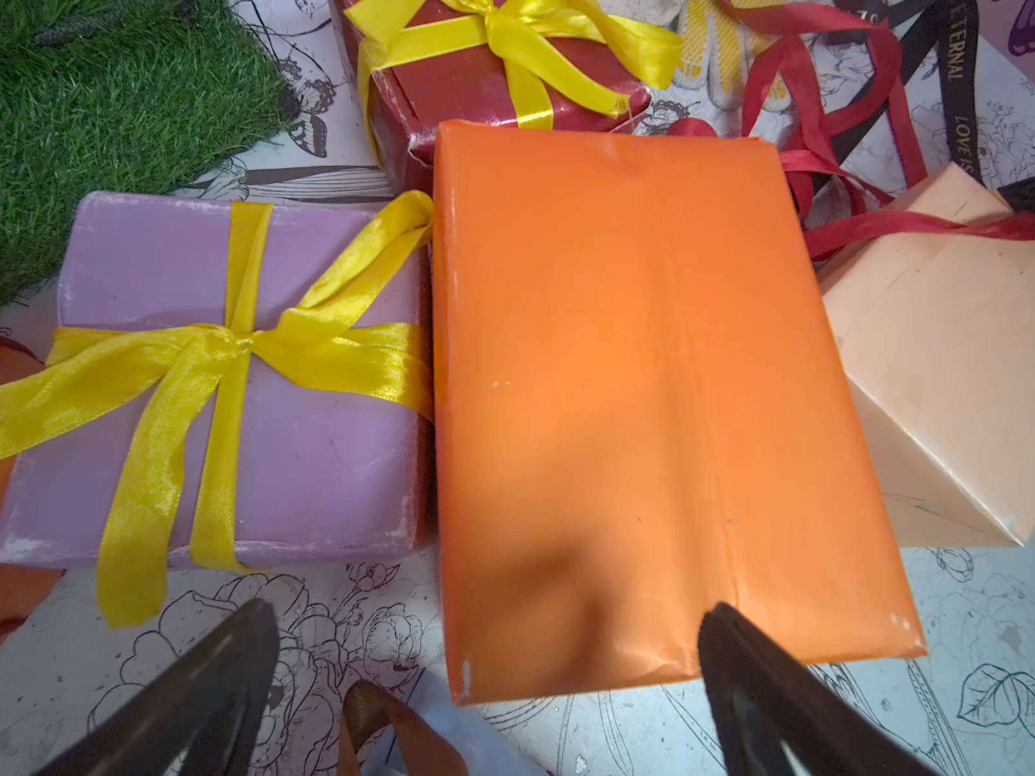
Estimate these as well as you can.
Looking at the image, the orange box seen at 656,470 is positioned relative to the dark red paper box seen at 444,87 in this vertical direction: down.
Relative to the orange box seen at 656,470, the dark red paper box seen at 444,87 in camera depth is farther.
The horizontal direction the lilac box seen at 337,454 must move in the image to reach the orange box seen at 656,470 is right.
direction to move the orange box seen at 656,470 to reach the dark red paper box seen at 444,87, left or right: left
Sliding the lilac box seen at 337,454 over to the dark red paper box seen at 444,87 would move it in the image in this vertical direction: up.
